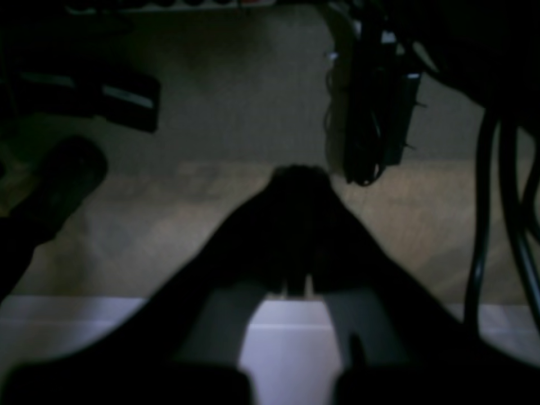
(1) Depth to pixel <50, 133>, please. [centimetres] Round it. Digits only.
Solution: 75
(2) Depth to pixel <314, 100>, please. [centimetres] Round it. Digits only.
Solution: 65
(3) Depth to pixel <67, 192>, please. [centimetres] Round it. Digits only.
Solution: 76
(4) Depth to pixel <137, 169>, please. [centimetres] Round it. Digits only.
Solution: 80
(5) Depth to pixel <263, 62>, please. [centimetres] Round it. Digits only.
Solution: 61
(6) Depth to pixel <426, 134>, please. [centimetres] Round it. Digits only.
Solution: 69
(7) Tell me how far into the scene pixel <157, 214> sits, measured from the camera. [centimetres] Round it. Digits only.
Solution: 90
